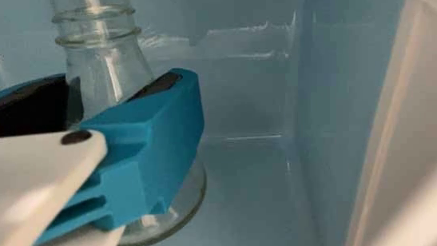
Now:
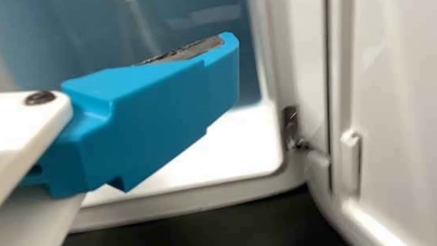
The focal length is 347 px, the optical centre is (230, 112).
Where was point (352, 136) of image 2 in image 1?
out of view
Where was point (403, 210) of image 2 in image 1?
out of view
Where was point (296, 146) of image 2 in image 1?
out of view
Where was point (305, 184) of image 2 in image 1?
out of view
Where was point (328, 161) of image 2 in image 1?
out of view
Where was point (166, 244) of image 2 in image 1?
out of view
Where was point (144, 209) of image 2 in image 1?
out of view
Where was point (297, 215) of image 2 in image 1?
out of view
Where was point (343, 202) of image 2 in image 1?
out of view
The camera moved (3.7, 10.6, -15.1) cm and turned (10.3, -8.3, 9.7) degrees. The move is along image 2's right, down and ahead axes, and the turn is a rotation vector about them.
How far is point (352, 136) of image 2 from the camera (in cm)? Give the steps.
Match in image 1: out of view, so can't triangulate
Depth ~ 17.2 cm
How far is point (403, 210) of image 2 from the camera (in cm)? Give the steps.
Match in image 1: out of view, so can't triangulate
Depth ~ 16.2 cm
